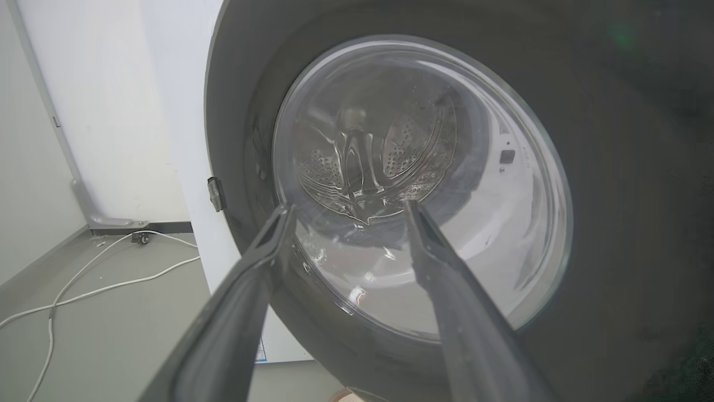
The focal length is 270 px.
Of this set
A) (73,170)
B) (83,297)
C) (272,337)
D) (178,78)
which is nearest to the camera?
(178,78)

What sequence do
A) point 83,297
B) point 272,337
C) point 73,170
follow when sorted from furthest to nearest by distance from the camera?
point 73,170 > point 83,297 > point 272,337

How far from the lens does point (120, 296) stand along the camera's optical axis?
0.808 meters

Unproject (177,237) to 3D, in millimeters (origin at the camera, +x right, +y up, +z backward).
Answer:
(-700, -176, -1084)

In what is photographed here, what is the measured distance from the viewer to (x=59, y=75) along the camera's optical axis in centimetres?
80.9

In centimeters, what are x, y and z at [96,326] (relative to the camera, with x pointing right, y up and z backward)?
(-69.2, -35.9, -70.7)

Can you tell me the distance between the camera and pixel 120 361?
623 millimetres

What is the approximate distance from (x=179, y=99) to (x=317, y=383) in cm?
59.5

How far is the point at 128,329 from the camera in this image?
27.82 inches

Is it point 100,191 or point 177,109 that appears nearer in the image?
point 177,109

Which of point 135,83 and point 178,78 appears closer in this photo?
point 178,78

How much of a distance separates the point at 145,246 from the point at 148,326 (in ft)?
1.402

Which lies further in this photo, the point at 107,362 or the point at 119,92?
the point at 119,92

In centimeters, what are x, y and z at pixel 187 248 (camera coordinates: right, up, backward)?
(-62.4, -20.6, -102.5)

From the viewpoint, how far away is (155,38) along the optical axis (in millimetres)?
324

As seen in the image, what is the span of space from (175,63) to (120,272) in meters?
0.902

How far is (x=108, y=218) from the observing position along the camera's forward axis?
104.4 cm

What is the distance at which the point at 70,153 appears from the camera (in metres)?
0.920

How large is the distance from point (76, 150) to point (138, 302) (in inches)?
23.29

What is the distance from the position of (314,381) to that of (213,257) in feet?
1.161

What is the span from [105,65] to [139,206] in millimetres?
505

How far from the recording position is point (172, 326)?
2.356ft

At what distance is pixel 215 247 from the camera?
0.456 metres
